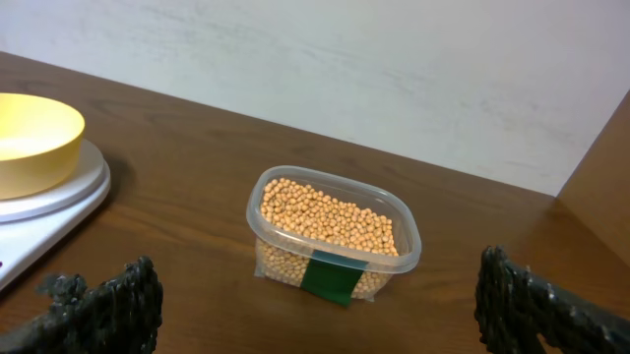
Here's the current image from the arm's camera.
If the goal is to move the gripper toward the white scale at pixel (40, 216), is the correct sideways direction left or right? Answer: Left.
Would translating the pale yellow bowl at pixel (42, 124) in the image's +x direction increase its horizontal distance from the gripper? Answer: Nope.
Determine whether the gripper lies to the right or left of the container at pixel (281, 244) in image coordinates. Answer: Right.
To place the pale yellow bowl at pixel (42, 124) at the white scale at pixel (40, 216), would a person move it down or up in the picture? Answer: Down.
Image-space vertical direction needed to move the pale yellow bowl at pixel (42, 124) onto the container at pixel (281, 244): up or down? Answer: Down.
